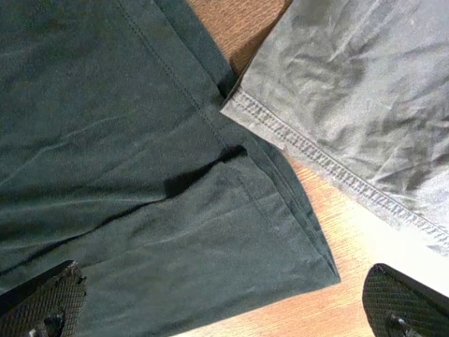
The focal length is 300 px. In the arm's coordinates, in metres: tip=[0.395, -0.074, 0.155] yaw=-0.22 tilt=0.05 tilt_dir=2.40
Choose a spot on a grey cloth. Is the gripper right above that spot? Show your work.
Grey cloth: pixel (395, 112)
Spot straight below the gripper: (233, 132)
Offset right in the picture: about 0.113 m
Offset up in the picture: about 0.022 m
Picture right, in the arm's axes = (cos(yaw), sin(yaw)) = (cos(-0.22), sin(-0.22)) = (0.976, -0.218)
Picture up, in the arm's axes = (-sin(yaw), cos(yaw)) = (0.218, 0.976)
Move = offset right * picture right + offset up * picture up = 0.113 * (0.976, -0.218) + 0.022 * (0.218, 0.976) = (0.115, -0.003) m
New position = tip + move = (0.395, -0.074) + (0.115, -0.003) = (0.510, -0.077) m
Distance to move = sqrt(0.115^2 + (-0.003)^2) = 0.115 m
Lined up (within 0.02 m)? 0.115 >= 0.02, so no
